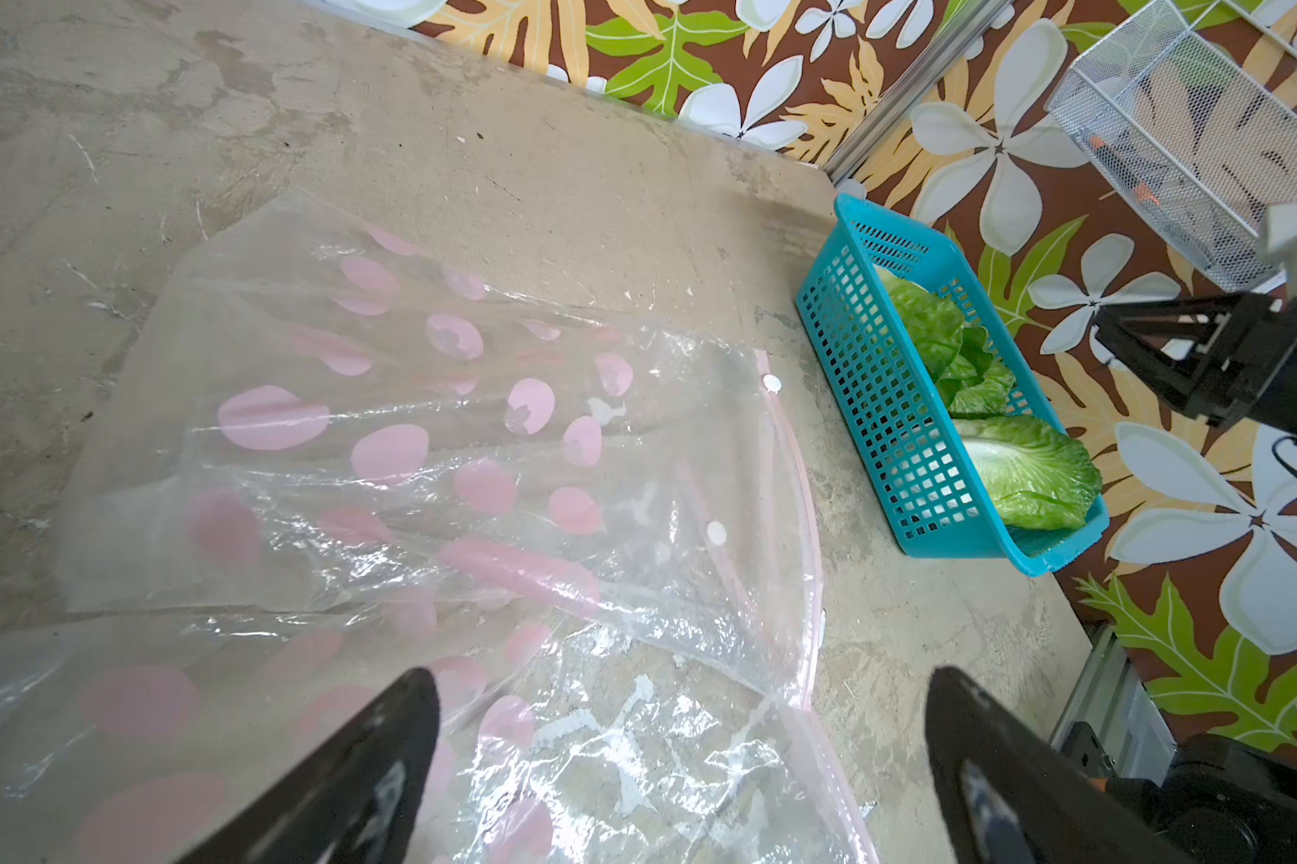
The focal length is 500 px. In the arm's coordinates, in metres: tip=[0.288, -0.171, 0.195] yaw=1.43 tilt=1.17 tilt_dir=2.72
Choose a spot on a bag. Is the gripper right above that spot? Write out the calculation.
Bag: pixel (442, 453)
Where the gripper would land: (466, 751)
Offset right in the image ~ -0.045 m
Offset up in the image ~ 0.127 m
Image right, in the arm's axes = (cos(yaw), sin(yaw)) = (cos(1.43), sin(1.43)) = (0.140, 0.990)
Image up, in the arm's axes = (-sin(yaw), cos(yaw)) = (-0.990, 0.140)
Move = offset right * image right + offset up * image up = -0.045 * (0.140, 0.990) + 0.127 * (-0.990, 0.140) = (-0.132, -0.027) m
Goal = tip + move = (0.288, -0.171) + (-0.132, -0.027) = (0.156, -0.198) m
Distance to move = sqrt((-0.132)**2 + (-0.027)**2) = 0.135 m
Lined up (within 0.02 m)? 0.135 >= 0.02, so no
